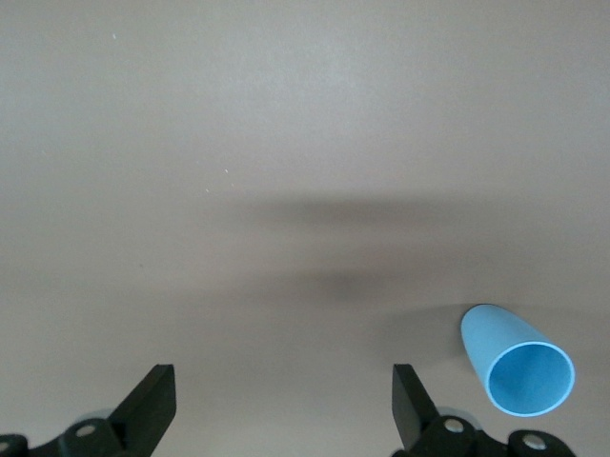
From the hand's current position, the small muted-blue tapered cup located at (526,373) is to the right.
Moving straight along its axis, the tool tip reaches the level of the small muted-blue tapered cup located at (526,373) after 21.3 cm.
